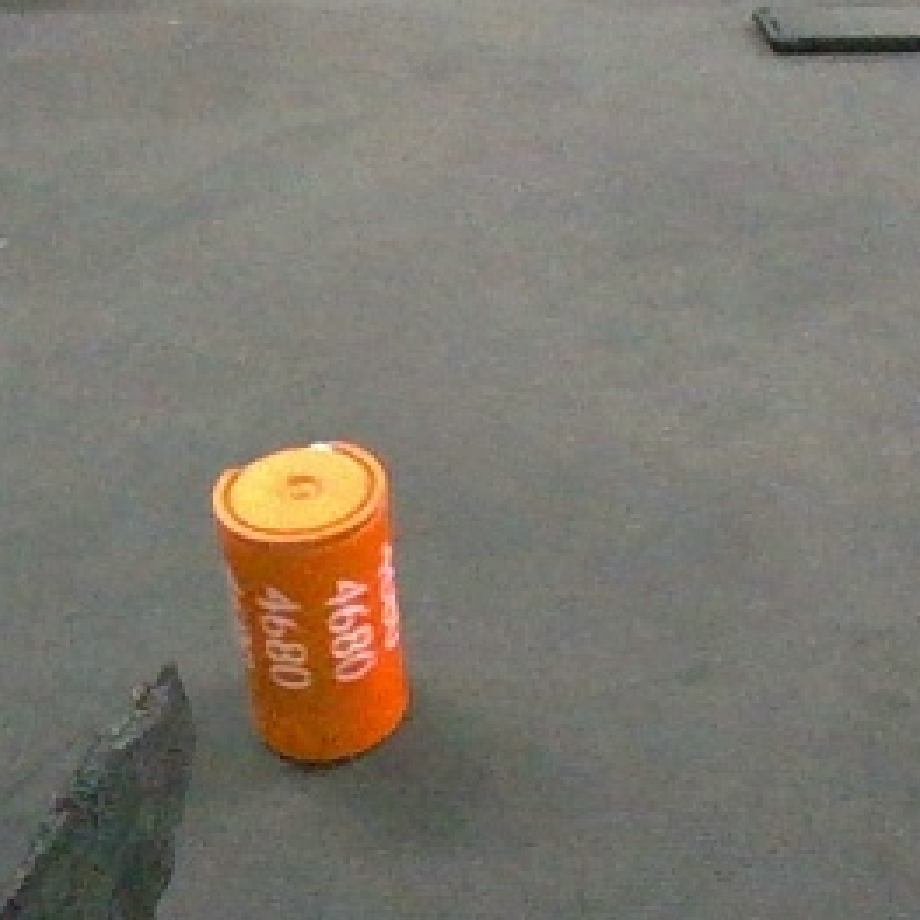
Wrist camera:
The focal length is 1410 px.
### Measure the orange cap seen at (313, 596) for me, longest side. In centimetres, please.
8.8

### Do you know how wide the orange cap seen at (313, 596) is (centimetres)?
4.1

